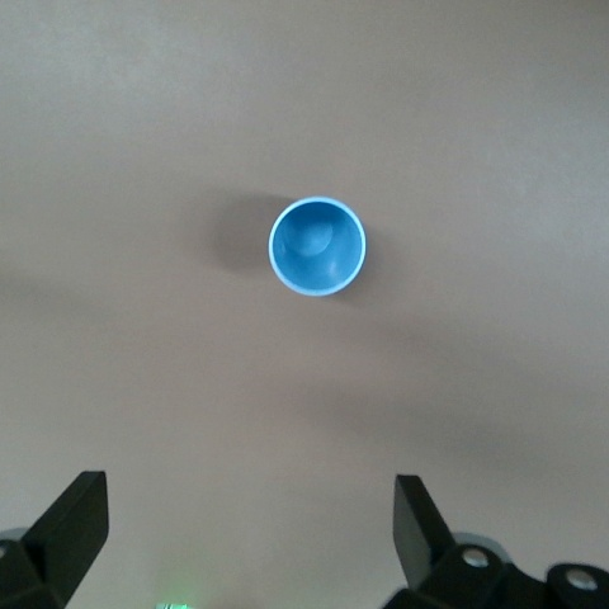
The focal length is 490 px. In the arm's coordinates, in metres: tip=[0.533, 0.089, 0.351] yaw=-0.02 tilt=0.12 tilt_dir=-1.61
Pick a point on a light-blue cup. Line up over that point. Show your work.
Light-blue cup: pixel (316, 246)
Where the gripper would land: (274, 282)
Offset right in the image: about 0.043 m
Offset up in the image: about 0.037 m
Image right, in the arm's axes = (cos(yaw), sin(yaw)) = (cos(-0.02), sin(-0.02)) = (1.000, -0.020)
Image up, in the arm's axes = (-sin(yaw), cos(yaw)) = (0.020, 1.000)
Move = offset right * image right + offset up * image up = 0.043 * (1.000, -0.020) + 0.037 * (0.020, 1.000) = (0.044, 0.036) m
Target = tip + move = (0.533, 0.089) + (0.044, 0.036) = (0.577, 0.125) m
Distance to move = sqrt(0.044^2 + 0.036^2) = 0.057 m
Lined up already (within 0.02 m)? 0.057 >= 0.02, so no
